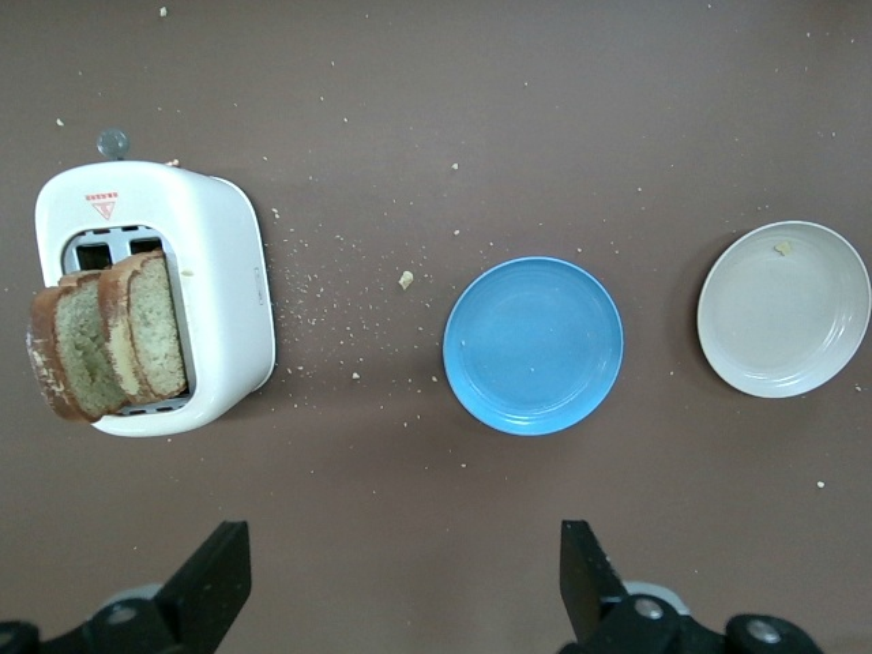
Measure the width of the blue plate seen at column 532, row 345 from the image. -> About 0.200 metres
closer to camera: the white toaster or the beige plate seen at column 785, row 329? -> The white toaster
distance the blue plate seen at column 532, row 345 and the white toaster seen at column 224, row 300 -> About 0.325 metres
